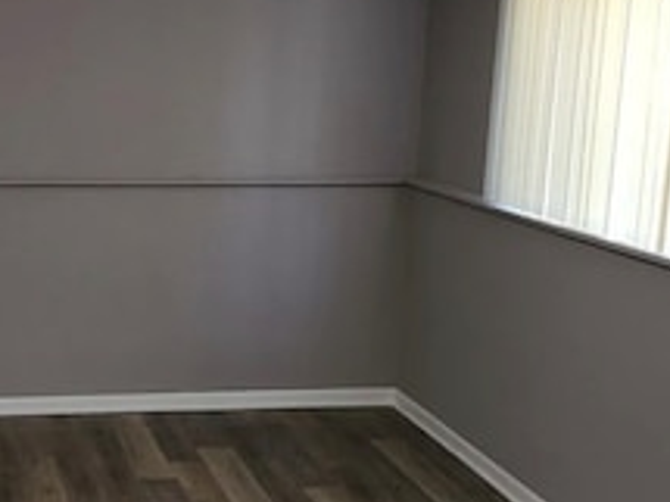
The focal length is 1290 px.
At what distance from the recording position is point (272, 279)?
6162 mm

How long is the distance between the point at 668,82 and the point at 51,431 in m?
2.93

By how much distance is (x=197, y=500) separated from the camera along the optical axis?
4.98 metres

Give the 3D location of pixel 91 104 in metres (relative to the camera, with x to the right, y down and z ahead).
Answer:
(-1.09, -0.66, 5.76)

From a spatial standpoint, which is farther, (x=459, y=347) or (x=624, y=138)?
(x=459, y=347)

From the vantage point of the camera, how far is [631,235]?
454cm

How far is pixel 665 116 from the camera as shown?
4.33m

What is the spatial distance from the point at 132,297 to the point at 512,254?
174 centimetres

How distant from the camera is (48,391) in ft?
19.3

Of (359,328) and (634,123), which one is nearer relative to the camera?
(634,123)

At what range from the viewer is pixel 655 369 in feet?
14.2

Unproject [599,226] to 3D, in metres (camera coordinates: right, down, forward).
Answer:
(0.88, -0.08, 4.73)

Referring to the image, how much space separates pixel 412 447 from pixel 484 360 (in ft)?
1.84

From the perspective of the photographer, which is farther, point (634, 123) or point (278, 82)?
point (278, 82)

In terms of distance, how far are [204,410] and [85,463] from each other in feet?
3.07

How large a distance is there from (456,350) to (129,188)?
5.29 ft

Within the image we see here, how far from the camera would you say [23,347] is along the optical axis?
582 cm

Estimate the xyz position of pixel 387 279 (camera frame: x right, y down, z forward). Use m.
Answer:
(0.23, 0.14, 6.32)

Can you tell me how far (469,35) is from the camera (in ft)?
18.9

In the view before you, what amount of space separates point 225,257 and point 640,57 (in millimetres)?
2243

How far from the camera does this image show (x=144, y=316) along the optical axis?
5.98 meters
